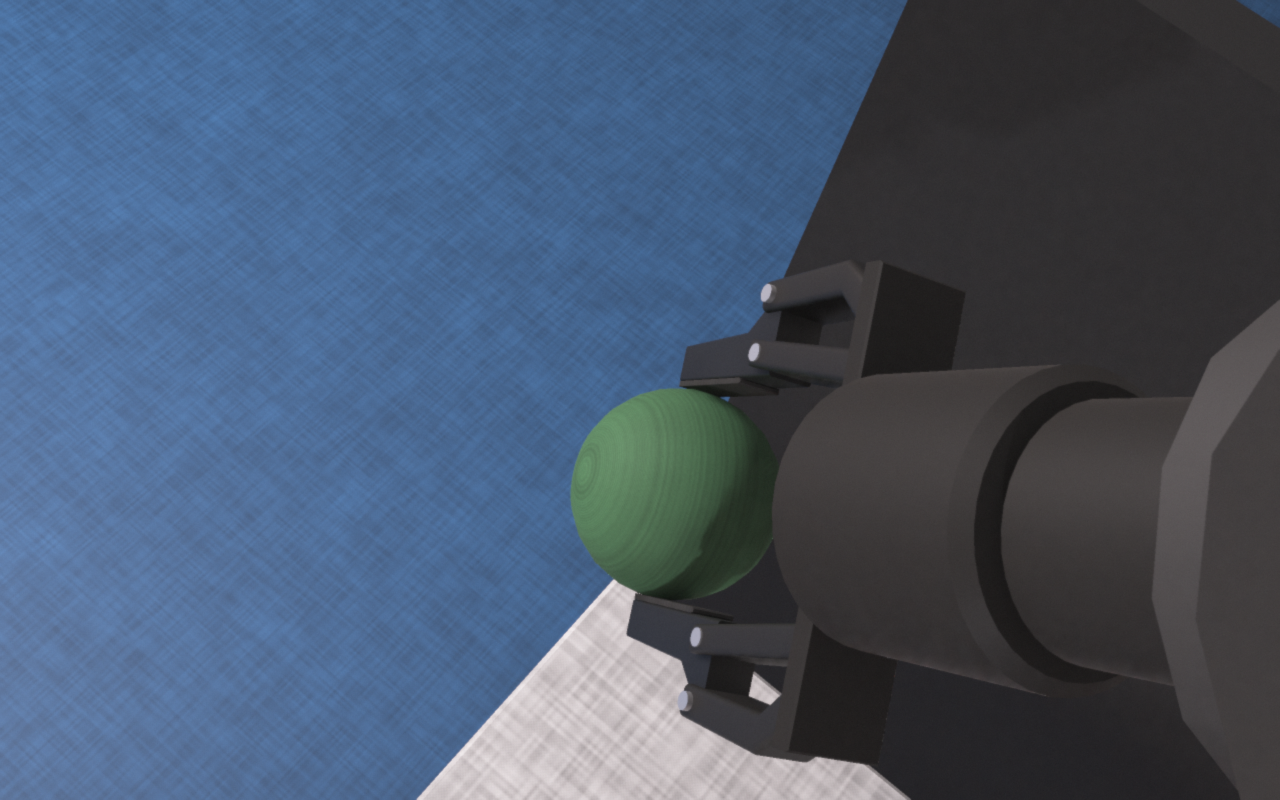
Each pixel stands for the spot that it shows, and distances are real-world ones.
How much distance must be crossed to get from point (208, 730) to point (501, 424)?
0.386m

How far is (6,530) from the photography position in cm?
120.0

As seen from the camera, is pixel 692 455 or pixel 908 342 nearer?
pixel 908 342

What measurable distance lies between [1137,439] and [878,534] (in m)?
0.052

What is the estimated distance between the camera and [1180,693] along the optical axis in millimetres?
176

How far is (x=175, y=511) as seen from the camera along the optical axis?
1.233m

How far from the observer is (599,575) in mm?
1268

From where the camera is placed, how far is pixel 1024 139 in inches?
14.81

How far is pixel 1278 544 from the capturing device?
0.473ft

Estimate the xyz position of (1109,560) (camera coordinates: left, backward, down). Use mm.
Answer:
(-69, -201, 24)

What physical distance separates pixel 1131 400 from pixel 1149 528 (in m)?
0.033

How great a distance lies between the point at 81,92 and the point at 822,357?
1.331m

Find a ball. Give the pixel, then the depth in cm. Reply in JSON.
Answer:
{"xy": [675, 494], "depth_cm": 33.9}

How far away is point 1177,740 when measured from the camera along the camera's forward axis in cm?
52.1

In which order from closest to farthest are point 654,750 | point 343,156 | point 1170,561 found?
1. point 1170,561
2. point 654,750
3. point 343,156

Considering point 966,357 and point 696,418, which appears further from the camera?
point 966,357

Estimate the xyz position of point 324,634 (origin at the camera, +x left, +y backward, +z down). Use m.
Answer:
(0.277, -1.201, 0.206)

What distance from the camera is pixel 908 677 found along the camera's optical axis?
626 millimetres
